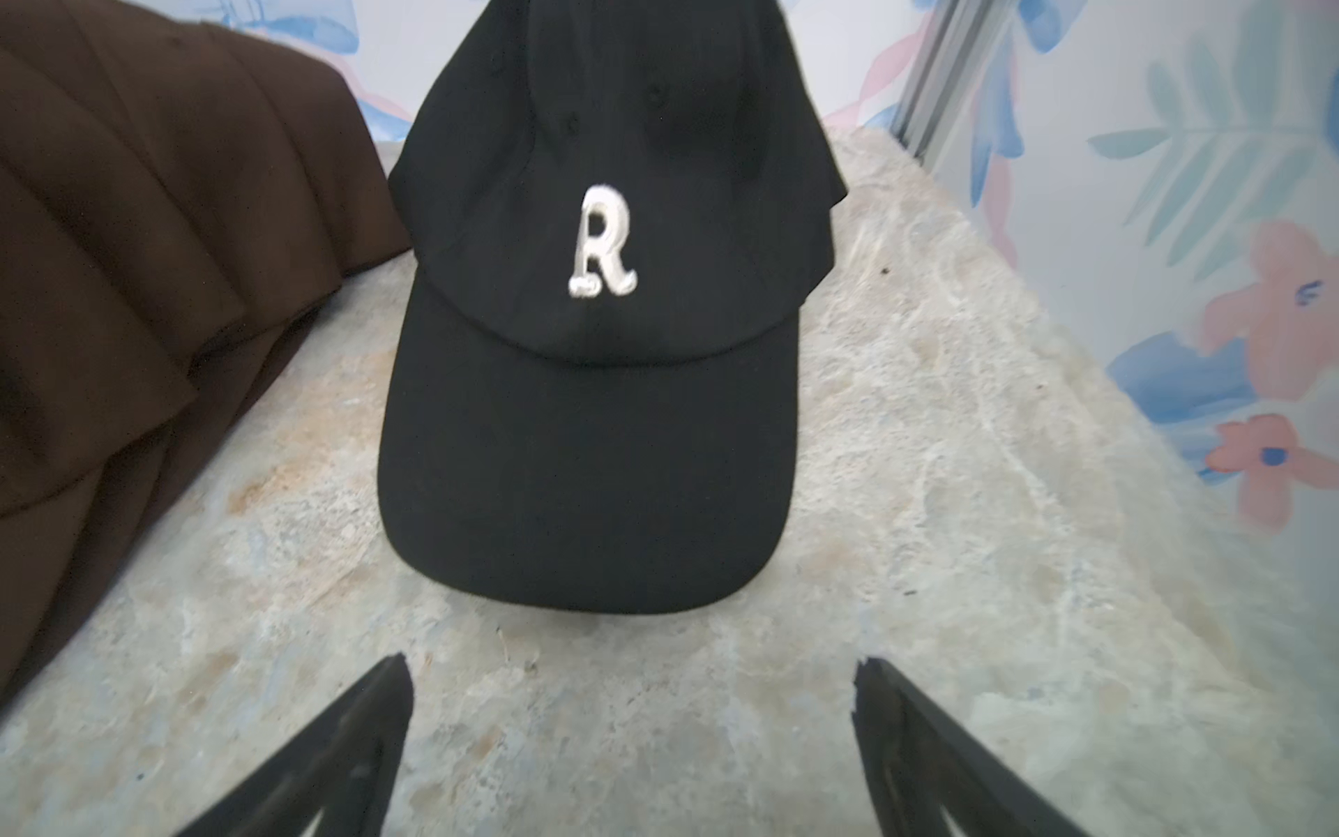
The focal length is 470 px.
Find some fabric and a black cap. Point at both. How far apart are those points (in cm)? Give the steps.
Fabric: pixel (197, 199), depth ≈ 18.2 cm
Black cap: pixel (616, 181), depth ≈ 15.5 cm
Offset in the image plane ≈ 16.3 cm
Depth offset = 18.2 - 15.5 = 2.7 cm
Straight-line distance = √(offset in the image plane² + depth offset²) = √(16.3² + 2.7²) = 16.5 cm
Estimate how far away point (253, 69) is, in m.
0.208
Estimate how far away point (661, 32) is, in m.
0.149
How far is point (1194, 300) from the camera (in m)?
0.243
